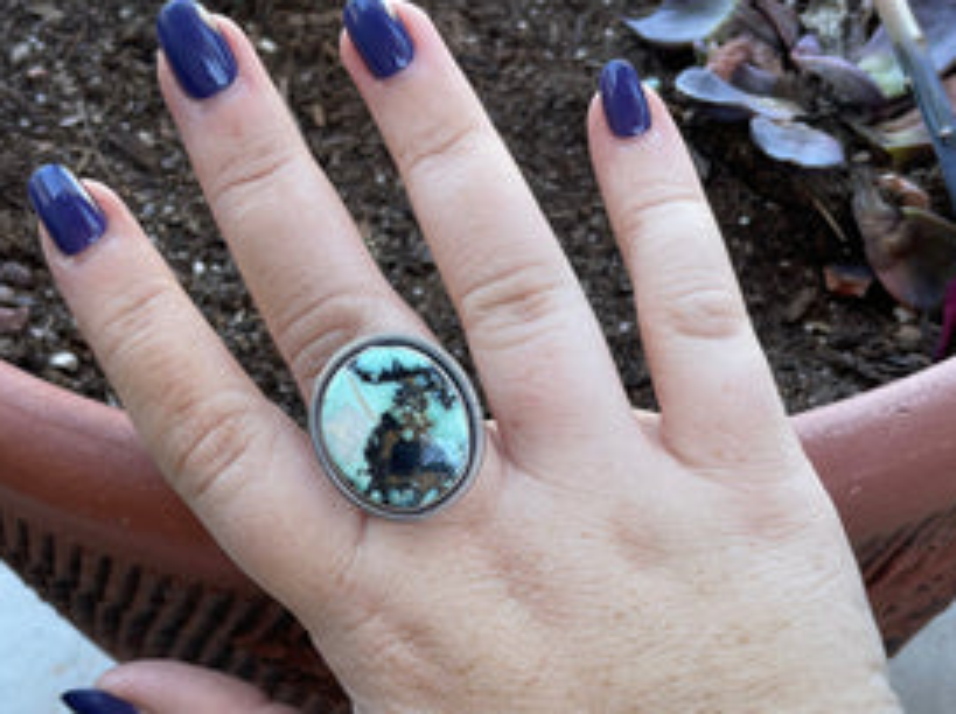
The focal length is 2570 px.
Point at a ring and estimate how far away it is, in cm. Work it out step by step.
Location: (397, 428)
Opposite edges: (355, 341), (435, 512)
Span in pixels = sqrt((435 - 355)**2 + (512 - 341)**2) = 189 px
Real span ~ 2.9 cm
Distance from the camera = focal length * real span / span in pixels = 2570 * 2.9 / 189 = 39.4 cm
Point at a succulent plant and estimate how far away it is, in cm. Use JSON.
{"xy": [877, 110], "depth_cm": 53.8}
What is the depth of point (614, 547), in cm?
39.6
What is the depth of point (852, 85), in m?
0.53
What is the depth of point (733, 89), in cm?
53.3
